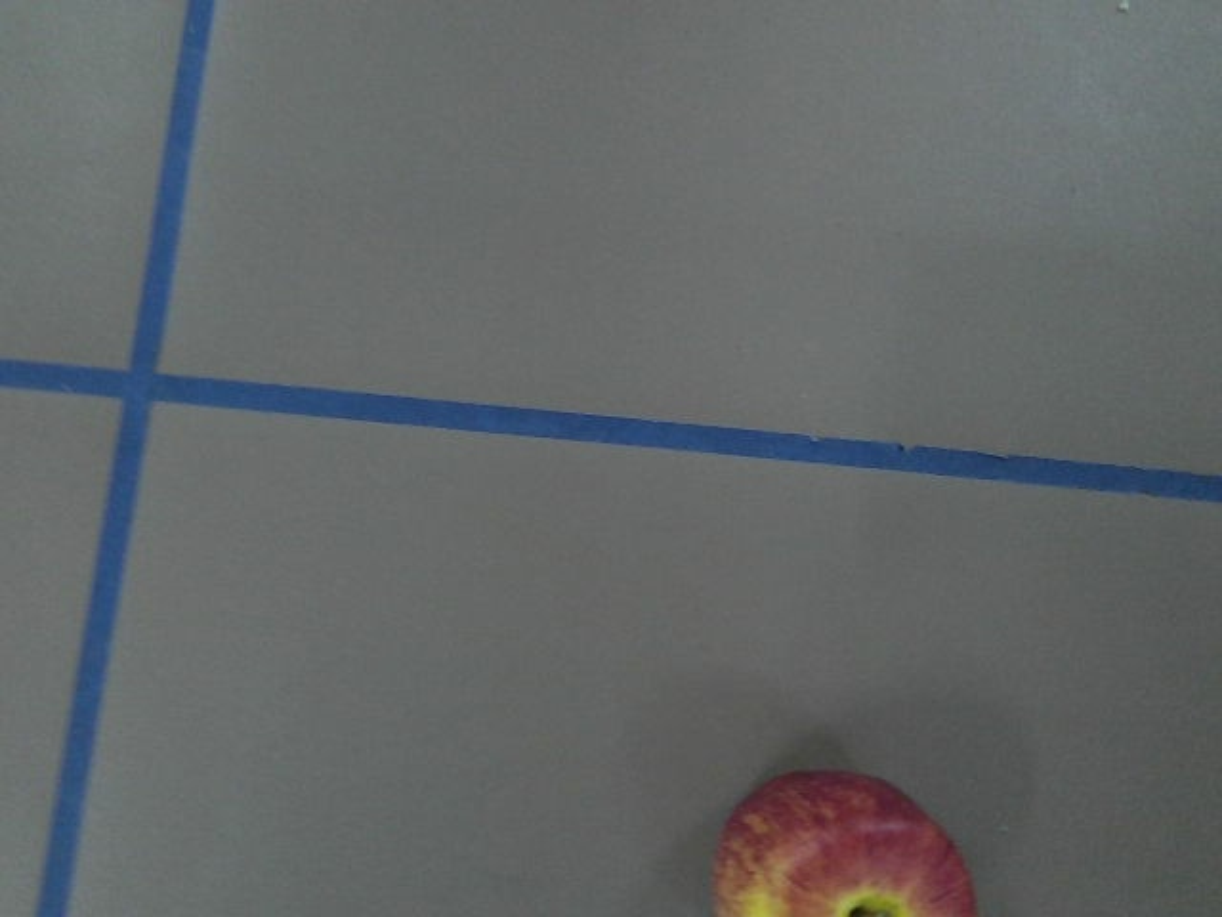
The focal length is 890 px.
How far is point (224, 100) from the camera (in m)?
0.315
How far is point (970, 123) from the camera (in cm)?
32.3
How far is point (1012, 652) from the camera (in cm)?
31.0
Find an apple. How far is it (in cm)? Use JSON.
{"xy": [825, 841], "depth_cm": 24.9}
